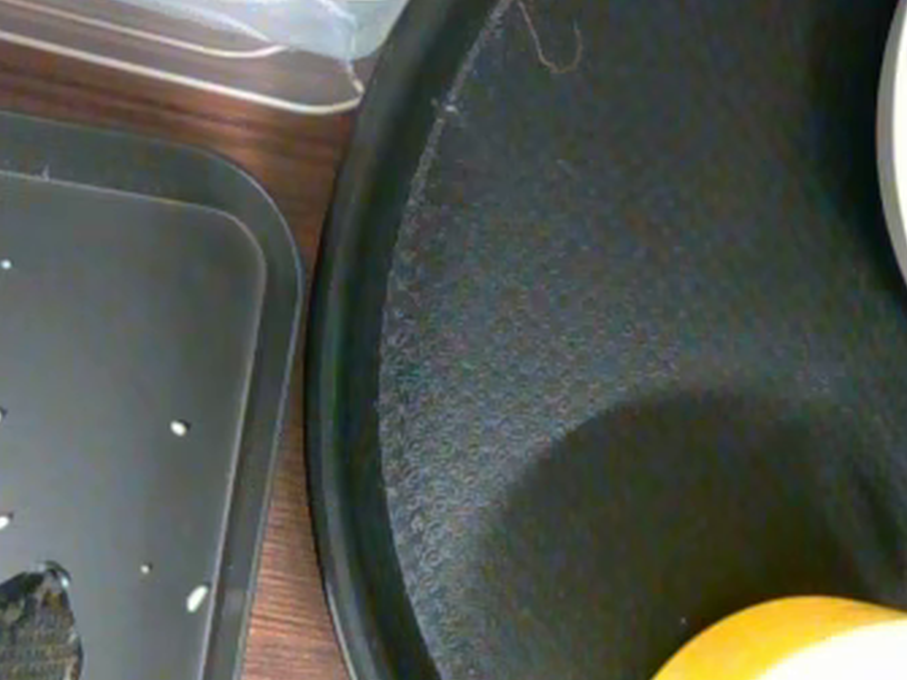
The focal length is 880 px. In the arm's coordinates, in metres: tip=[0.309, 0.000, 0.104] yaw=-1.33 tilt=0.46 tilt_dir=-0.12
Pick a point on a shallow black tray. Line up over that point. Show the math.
Shallow black tray: pixel (117, 337)
Spot straight below the gripper: (423, 433)
Offset right in the picture ≈ -0.068 m
Offset up in the picture ≈ 0.023 m
Picture right, in the arm's axes = (cos(yaw), sin(yaw)) = (cos(-1.33), sin(-1.33)) = (0.238, -0.971)
Picture up, in the arm's axes = (-sin(yaw), cos(yaw)) = (0.971, 0.238)
Move = offset right × picture right + offset up × picture up = -0.068 × (0.238, -0.971) + 0.023 × (0.971, 0.238) = (0.006, 0.072) m
Goal = tip + move = (0.309, 0.000) + (0.006, 0.072) = (0.315, 0.072) m
Length of the move = √(0.006² + 0.072²) = 0.072 m
Already lined up (within 0.02 m)? 0.072 ≥ 0.02, so no
